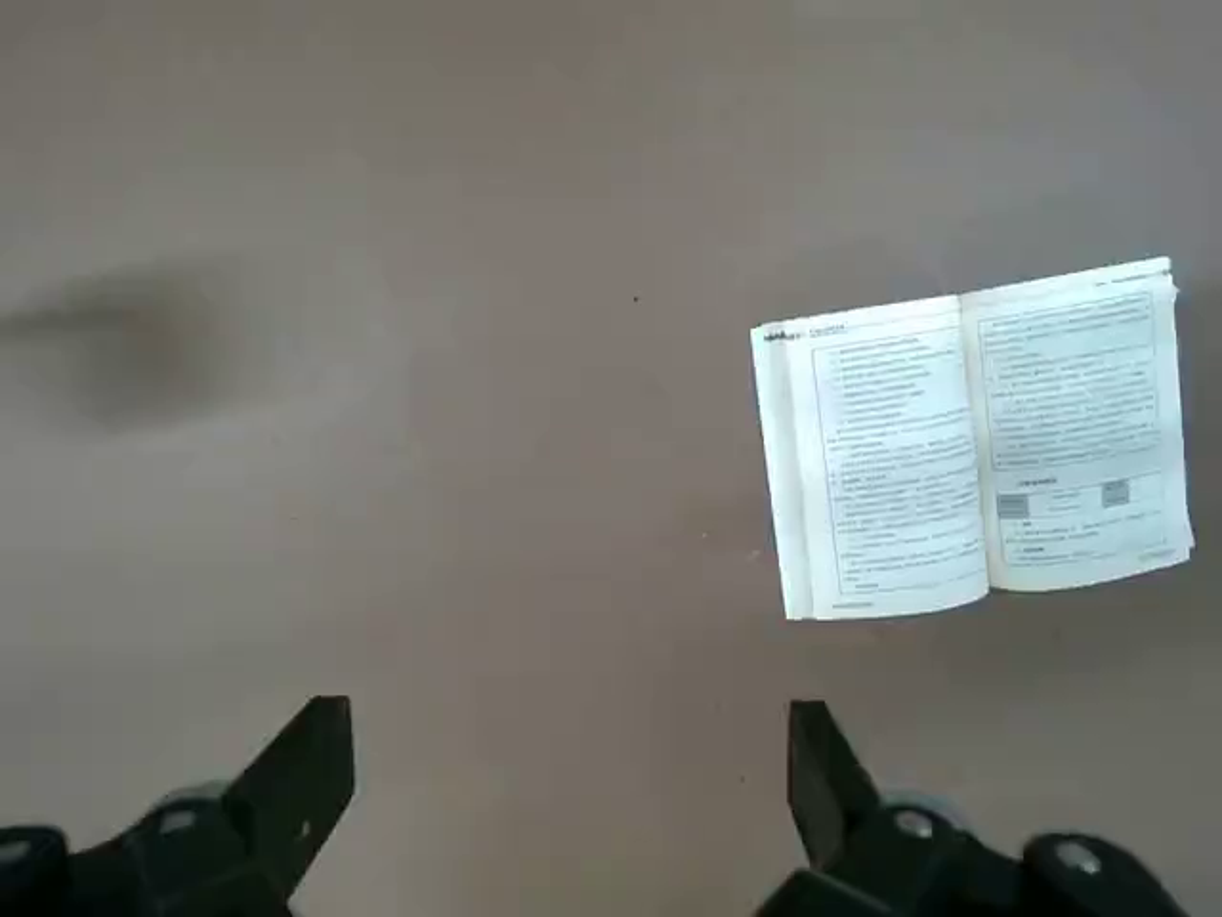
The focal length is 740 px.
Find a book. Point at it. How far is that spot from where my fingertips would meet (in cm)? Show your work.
Where the fingertips would meet: at (574, 709), depth ≈ 15.6 cm
Book: at (969, 444), depth ≈ 57.2 cm
Forward = object depth - fingertip depth = 57.2 - 15.6 = 41.6 cm
Right of the fingertips ≈ 28.3 cm
Down from the fingertips ≈ -7.0 cm
Straight-line distance = sqrt(forward^2 + right^2 + down^2) = sqrt(41.6^2 + 28.3^2 + (-7.0)^2) = 50.8 cm
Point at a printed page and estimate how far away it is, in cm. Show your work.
Position in the image: (863, 390)
Edges: (854, 312), (890, 614)
Span in pixels = sqrt((890 - 854)^2 + (614 - 312)^2) = 304 px
Actual span ≈ 23.5 cm
Depth = focal length * actual span / span in pixels = 740 * 23.5 / 304 = 57.2 cm
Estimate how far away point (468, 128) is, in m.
0.552
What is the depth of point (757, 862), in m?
0.635
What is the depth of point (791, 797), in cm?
14.2
